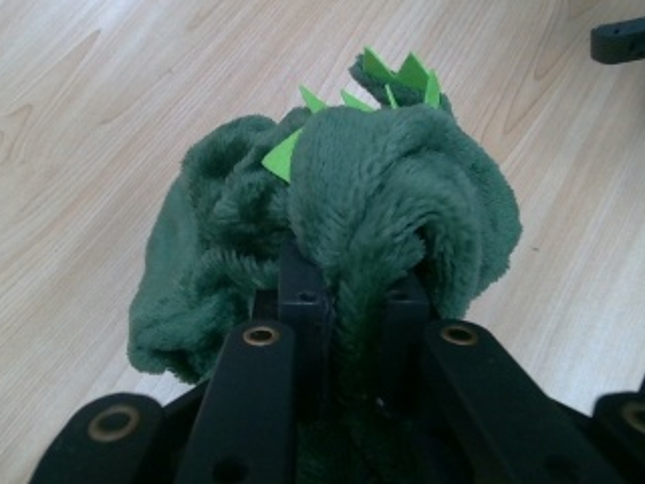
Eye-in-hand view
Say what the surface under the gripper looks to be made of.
Wood or wood-look laminate

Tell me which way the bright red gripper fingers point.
The fingers are black, not red; they point up the image, away from the camera.

Is point (365, 192) less than 0.04 meters out from the lens?
No.

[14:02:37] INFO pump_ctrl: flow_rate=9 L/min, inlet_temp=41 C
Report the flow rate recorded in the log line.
9 L/min

I want the one farther from the camera, point (349, 464) or point (224, 234).
Point (224, 234) sits farther back.

Checking: how far is point (216, 240) from my camera right now? No need to be exact.
Roughly 0.12 meters from the viewpoint.

Identify whichever of point (496, 105) and the toy near (337, 202) lies farther from the camera.
Point (496, 105) is farther.

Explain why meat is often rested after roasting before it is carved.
Resting lets the juices settle and thicken so that less is lost when the meat is cut.

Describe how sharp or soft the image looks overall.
Slightly soft and low-resolution

